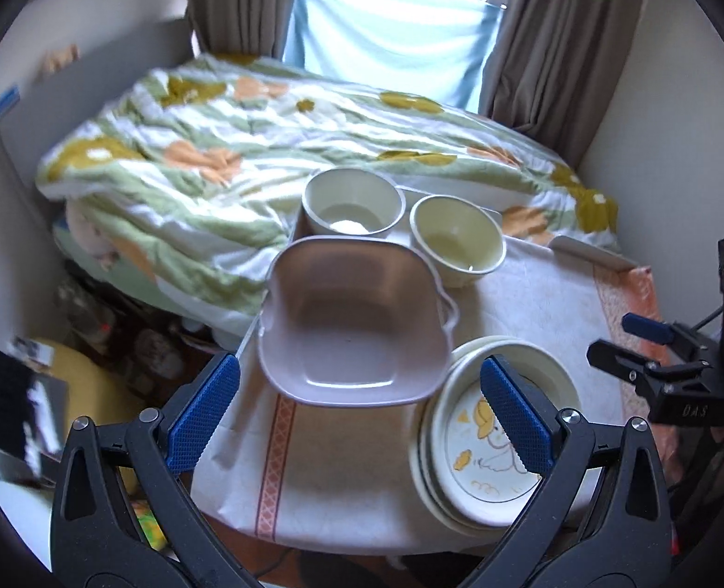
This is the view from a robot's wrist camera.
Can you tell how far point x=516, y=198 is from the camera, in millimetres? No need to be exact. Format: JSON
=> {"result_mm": 705}
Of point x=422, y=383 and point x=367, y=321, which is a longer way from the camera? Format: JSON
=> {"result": "point x=367, y=321"}
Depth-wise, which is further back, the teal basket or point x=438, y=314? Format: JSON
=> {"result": null}
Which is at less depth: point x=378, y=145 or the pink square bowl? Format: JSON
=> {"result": "pink square bowl"}
